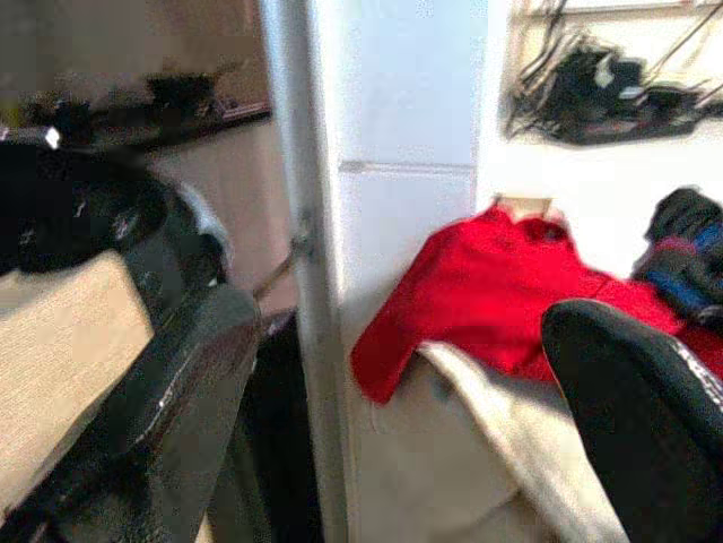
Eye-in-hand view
The scene depth at point (17, 385) is 22.0 cm.
Judging by eye, point (476, 43) is 34.3 cm from the camera.
Point (408, 335) sits 32.6 cm from the camera.
The distance from the camera to point (424, 145) comes out to 38.8 cm.
